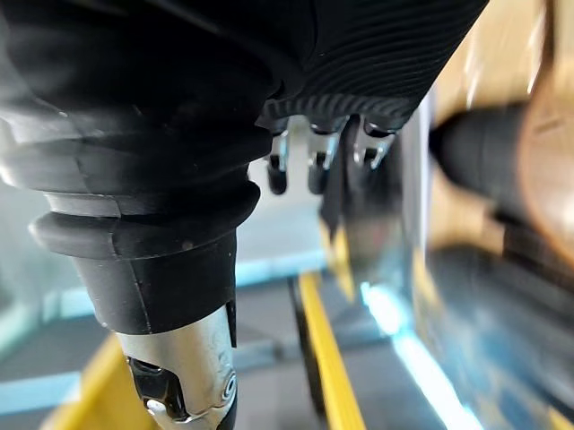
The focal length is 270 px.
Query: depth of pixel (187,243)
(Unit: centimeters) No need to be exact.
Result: 6 centimeters
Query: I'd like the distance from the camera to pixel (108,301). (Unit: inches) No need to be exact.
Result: 3 inches
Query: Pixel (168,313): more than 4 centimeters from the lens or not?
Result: Yes
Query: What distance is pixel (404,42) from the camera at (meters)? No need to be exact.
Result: 0.07 meters
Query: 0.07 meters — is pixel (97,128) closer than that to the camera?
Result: Yes
